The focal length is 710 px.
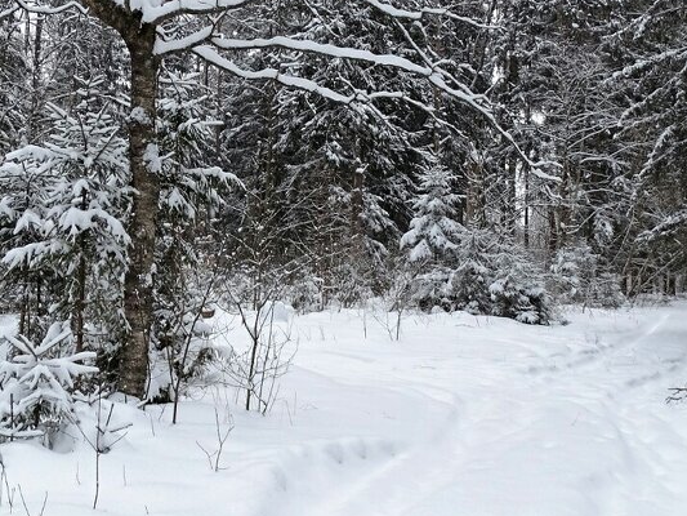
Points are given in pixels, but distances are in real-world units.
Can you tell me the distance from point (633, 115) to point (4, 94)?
13.9 meters

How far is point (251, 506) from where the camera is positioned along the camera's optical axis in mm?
3493

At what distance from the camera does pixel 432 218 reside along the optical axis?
15.2 m

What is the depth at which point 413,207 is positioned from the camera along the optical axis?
823 inches

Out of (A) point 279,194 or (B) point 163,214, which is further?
(A) point 279,194

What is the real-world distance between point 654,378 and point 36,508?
8.14 m

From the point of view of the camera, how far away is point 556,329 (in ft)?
44.1

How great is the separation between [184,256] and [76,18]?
2.56 m

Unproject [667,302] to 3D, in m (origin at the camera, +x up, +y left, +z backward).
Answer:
(-1.53, -11.54, -25.78)

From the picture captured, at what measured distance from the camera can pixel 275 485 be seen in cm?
379

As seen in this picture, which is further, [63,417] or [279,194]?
[279,194]

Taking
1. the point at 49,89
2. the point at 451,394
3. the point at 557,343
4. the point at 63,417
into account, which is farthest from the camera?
the point at 49,89

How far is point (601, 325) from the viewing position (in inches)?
606

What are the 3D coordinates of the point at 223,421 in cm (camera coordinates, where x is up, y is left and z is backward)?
(-107, 80, -485)

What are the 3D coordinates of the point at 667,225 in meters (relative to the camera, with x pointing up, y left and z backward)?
(0.64, -6.03, -13.33)

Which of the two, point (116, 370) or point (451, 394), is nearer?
point (116, 370)

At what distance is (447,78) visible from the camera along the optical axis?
5.05m

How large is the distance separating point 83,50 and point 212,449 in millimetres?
4544

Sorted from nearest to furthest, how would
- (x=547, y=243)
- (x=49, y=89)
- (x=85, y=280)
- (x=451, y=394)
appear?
(x=85, y=280) → (x=451, y=394) → (x=49, y=89) → (x=547, y=243)

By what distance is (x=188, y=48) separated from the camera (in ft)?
15.1

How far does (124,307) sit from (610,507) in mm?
3226

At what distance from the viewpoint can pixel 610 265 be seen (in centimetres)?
2509

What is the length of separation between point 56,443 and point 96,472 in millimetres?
500
